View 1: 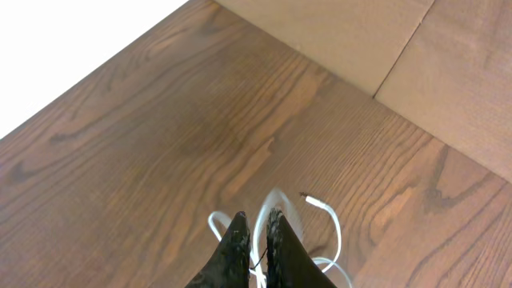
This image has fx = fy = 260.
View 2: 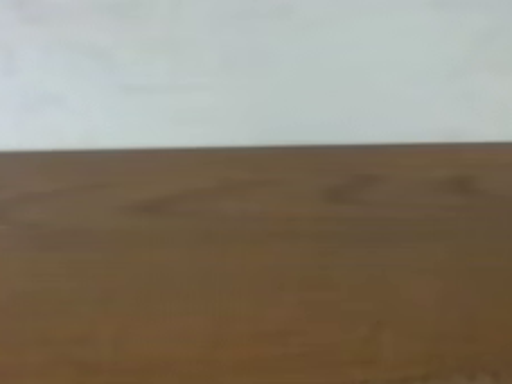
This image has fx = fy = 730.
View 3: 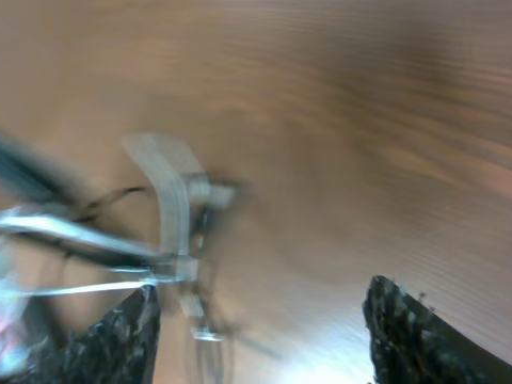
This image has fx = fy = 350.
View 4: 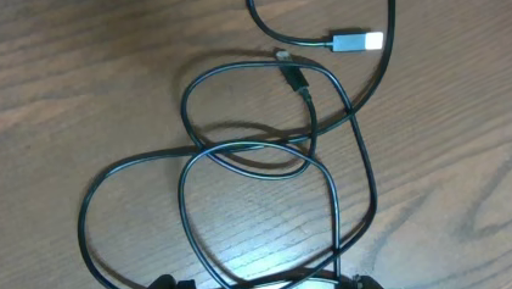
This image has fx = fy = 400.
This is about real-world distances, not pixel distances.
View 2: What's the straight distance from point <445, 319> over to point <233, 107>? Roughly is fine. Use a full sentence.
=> The distance from point <445, 319> to point <233, 107> is 292 mm.
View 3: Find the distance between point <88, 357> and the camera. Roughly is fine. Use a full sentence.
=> The distance from the camera to point <88, 357> comes out to 71 mm.
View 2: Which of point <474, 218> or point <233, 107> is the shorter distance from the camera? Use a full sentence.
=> Between point <474, 218> and point <233, 107>, the one that comes first in depth is point <474, 218>.
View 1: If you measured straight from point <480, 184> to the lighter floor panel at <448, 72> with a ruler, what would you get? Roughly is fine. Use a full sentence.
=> The vector from point <480, 184> to the lighter floor panel at <448, 72> has a length of 166 mm.
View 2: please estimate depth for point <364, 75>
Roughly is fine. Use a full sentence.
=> The picture puts point <364, 75> at a depth of 601 mm.
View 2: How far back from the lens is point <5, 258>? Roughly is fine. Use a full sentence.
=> Point <5, 258> has a depth from the camera of 500 mm.
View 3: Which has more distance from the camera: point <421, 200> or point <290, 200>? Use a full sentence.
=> Between point <290, 200> and point <421, 200>, the greater distance from the camera belongs to point <290, 200>.
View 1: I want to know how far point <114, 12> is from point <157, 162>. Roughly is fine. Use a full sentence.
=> In the real scene, point <114, 12> and point <157, 162> are separated by 278 mm, point to point.
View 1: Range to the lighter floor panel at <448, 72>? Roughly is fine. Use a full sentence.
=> The range from the camera to the lighter floor panel at <448, 72> is 303 mm.
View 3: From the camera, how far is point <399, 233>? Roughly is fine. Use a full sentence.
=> The picture puts point <399, 233> at a depth of 253 mm.
